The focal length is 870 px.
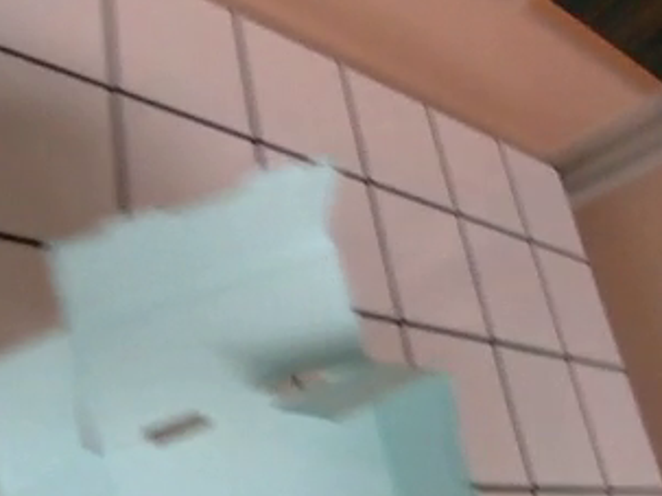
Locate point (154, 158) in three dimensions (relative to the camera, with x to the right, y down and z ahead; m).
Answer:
(-0.092, -0.046, 0.439)

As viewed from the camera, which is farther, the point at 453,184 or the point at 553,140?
the point at 553,140

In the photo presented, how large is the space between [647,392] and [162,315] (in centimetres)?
61.5

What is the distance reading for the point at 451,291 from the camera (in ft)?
1.953

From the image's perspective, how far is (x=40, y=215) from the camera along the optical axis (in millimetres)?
371

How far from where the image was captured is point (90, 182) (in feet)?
1.313

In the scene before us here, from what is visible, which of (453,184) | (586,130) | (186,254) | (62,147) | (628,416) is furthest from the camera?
(586,130)

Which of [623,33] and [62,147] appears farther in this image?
[623,33]

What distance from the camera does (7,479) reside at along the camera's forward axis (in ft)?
0.832

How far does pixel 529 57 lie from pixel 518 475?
338 millimetres

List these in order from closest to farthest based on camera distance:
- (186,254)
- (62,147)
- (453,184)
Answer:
(186,254), (62,147), (453,184)

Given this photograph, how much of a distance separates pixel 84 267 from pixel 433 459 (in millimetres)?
138

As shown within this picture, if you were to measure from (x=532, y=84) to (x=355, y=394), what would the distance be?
1.684ft

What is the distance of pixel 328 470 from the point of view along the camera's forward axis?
309mm

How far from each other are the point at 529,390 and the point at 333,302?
35.3 cm

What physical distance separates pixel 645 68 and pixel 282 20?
1.127 feet

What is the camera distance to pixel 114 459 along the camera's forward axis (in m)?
0.281

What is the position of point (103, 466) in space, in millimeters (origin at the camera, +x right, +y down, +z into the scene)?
(-75, 72, 280)

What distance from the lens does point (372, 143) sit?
60.5 cm

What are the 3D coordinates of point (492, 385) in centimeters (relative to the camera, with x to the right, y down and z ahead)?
(10.5, 9.1, 58.4)

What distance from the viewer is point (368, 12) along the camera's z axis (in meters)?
0.624

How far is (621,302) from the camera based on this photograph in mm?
827
